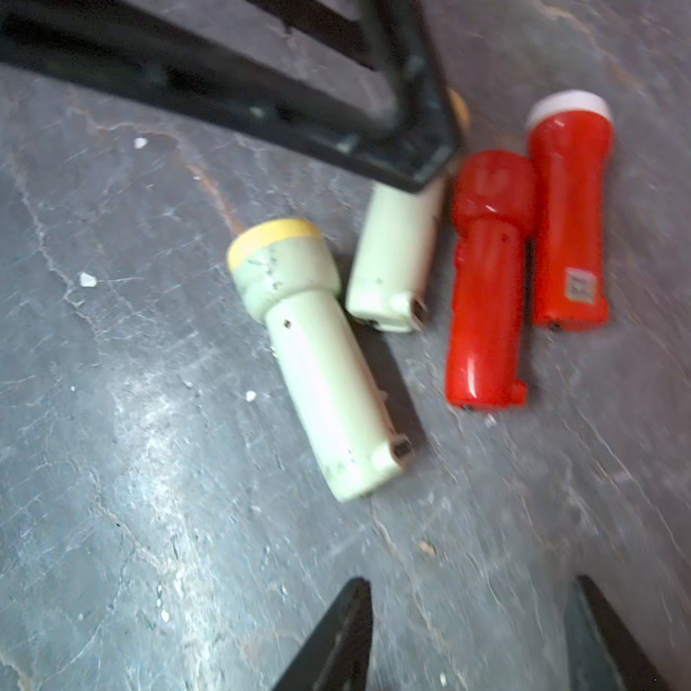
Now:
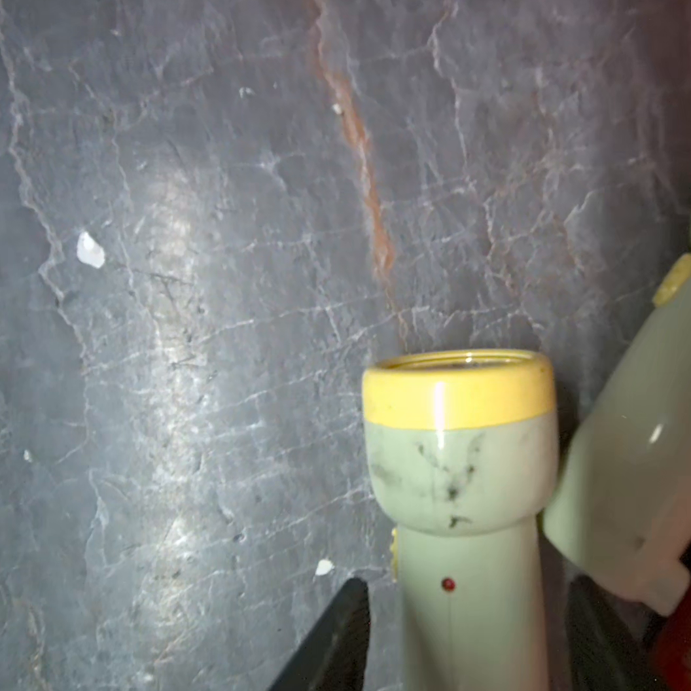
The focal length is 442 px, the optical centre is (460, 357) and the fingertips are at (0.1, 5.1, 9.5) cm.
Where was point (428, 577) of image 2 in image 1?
[277, 324]
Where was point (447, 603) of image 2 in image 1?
[290, 333]
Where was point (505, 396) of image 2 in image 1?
[281, 229]
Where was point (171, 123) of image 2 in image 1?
[116, 211]
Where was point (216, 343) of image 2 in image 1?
[162, 301]
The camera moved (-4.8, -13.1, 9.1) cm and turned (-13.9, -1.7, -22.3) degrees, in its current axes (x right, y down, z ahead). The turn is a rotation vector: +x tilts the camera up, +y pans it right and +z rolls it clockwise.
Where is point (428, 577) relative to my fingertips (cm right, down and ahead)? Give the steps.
Match in image 1: (277, 324)
Lens distortion: small
With the camera's turn undone = (277, 324) rotated by (13.9, 1.7, 22.3) degrees = (329, 145)
Parallax in y = 145 - 577 = -432 px
Pixels from centre = 145 - 357 = -212 px
Depth = (focal length × move down - pixels from centre × move ahead) / parallax = (442 × (-13.1) - (-212) × 9.1) / (-432) = (-5790.2 - (-1929.2)) / (-432) = -3861 / (-432) = 8.9 cm
Right of the camera ≈ -0.6 cm
Down from the camera ≈ 4.1 cm
From the fingertips = (right, down, depth) - fingertips = (-0.6, 4.1, 8.9) - (0.1, 5.1, 9.5) = (-0.7, -1.0, -0.6) cm
Between the fingers? maybe
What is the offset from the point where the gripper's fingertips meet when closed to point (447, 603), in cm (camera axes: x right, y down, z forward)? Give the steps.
Match in image 1: (290, 333)
Lens distortion: small
With the camera's turn undone = (290, 333) rotated by (13.9, 1.7, 22.3) degrees = (339, 160)
Parallax in y = 160 - 603 = -443 px
Pixels from centre = 160 - 357 = -197 px
Depth = (focal length × move down - pixels from centre × move ahead) / parallax = (442 × (-13.1) - (-197) × 9.1) / (-443) = (-5790.2 - (-1792.7)) / (-443) = -3997.5 / (-443) = 9.0 cm
Right of the camera ≈ -0.3 cm
Down from the camera ≈ 4.7 cm
From the fingertips = (right, down, depth) - fingertips = (-0.3, 4.7, 9.0) - (0.1, 5.1, 9.5) = (-0.4, -0.4, -0.5) cm
Between the fingers? yes
